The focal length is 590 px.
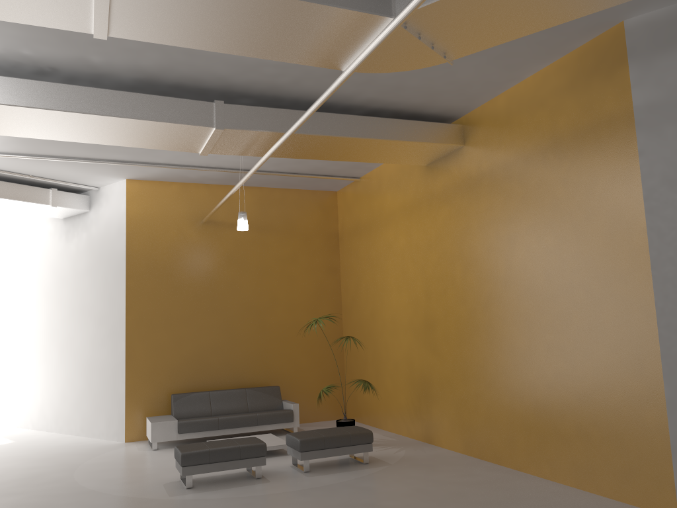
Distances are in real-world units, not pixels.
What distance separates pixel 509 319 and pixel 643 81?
2967mm

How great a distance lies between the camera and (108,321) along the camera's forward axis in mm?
10332

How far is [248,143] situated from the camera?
717cm

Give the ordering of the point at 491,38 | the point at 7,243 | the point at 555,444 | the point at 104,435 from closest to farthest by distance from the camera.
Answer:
the point at 491,38 → the point at 555,444 → the point at 104,435 → the point at 7,243

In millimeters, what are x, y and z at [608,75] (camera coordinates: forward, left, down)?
(5701, -2626, -1733)

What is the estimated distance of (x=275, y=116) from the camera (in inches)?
270

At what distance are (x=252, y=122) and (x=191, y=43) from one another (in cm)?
193

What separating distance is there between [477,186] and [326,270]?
4625 mm

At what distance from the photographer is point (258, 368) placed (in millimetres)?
10801

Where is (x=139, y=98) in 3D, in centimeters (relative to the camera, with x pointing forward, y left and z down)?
(627, 213, -166)

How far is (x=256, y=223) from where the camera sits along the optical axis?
11166 mm

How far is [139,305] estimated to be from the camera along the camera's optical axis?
10.1m

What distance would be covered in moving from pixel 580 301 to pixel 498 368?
1.59 m

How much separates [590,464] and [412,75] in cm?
448

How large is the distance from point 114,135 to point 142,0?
2817 mm

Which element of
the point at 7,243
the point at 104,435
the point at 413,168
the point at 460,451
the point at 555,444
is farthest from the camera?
the point at 7,243

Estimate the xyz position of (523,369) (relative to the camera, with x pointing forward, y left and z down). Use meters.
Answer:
(6.76, -2.14, 1.33)

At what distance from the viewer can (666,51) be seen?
5307mm

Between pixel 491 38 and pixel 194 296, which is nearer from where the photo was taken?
pixel 491 38

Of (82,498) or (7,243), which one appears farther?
(7,243)

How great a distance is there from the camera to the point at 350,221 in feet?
37.1

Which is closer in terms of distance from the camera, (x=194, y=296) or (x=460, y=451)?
(x=460, y=451)

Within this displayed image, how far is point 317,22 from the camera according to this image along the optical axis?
4.60 meters
